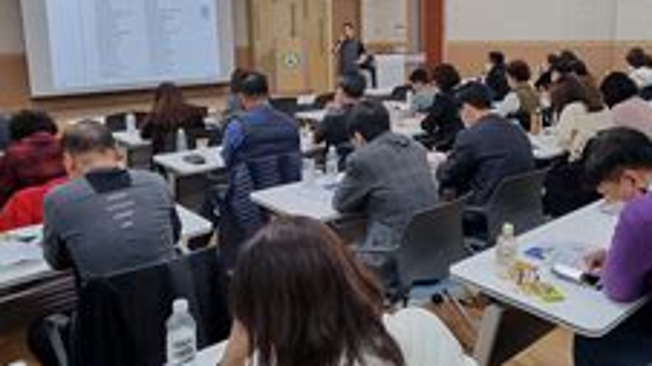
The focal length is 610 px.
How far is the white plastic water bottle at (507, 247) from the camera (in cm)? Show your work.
Endpoints: (504, 222), (508, 278)
Real span ≈ 22.3 cm
Apparent span = √((508 - 504)² + (278 - 222)²) = 56 px
Depth = focal length · real span / apparent span = 610 · 22.3 / 56 = 242.9 cm
